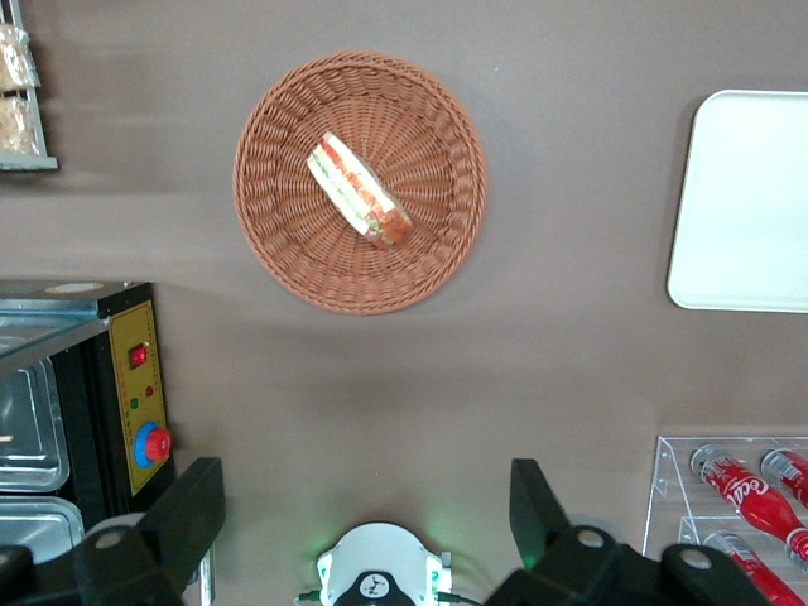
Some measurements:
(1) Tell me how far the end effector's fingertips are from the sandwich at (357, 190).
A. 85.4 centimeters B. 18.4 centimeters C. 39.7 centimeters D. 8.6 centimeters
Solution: C
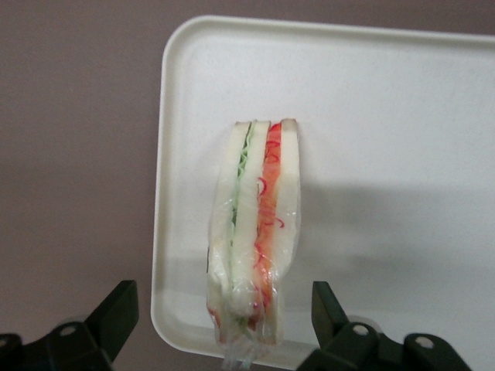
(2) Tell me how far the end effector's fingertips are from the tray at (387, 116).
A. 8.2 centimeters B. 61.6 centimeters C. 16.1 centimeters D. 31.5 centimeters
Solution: C
